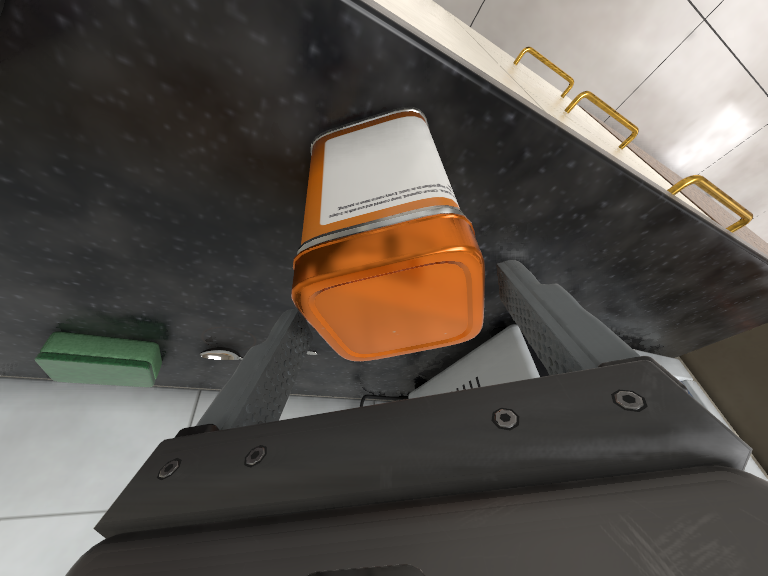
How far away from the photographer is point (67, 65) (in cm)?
14.4

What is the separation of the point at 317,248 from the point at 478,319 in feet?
0.262

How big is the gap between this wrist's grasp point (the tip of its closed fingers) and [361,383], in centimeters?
39.4

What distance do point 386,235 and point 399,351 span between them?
73 millimetres

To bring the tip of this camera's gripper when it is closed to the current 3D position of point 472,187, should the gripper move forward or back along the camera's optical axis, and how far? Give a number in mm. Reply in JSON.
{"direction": "forward", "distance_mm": 66}

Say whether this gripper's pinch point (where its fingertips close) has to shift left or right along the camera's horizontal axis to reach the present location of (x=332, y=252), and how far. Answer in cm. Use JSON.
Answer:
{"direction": "left", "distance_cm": 2.7}

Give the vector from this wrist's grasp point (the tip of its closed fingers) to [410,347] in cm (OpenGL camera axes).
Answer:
(0.7, -2.4, -0.6)

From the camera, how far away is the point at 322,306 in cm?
12.2

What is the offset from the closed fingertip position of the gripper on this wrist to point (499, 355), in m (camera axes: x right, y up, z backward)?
(0.135, -0.075, -0.213)

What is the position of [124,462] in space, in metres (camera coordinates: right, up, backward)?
(-0.334, -0.225, -0.384)

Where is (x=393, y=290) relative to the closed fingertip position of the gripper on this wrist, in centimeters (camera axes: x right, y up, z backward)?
(-0.3, 0.7, 3.5)

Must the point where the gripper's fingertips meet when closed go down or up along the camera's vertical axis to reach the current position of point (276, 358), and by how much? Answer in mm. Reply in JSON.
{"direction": "down", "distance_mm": 21}

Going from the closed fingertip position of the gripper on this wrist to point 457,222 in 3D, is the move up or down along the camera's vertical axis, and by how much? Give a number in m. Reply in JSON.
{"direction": "up", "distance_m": 0.032}

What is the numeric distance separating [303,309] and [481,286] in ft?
0.237

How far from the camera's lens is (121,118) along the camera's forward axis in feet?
0.536

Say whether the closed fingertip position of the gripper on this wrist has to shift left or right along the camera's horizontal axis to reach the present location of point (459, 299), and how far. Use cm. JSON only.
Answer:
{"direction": "right", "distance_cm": 2.5}

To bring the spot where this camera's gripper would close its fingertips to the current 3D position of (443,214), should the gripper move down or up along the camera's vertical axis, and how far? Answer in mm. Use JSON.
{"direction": "up", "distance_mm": 35}

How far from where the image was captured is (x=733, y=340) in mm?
1260

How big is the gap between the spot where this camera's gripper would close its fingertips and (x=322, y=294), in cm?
4.8

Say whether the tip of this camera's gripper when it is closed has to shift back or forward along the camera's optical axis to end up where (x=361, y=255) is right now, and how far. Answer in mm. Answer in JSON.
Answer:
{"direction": "back", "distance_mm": 45}
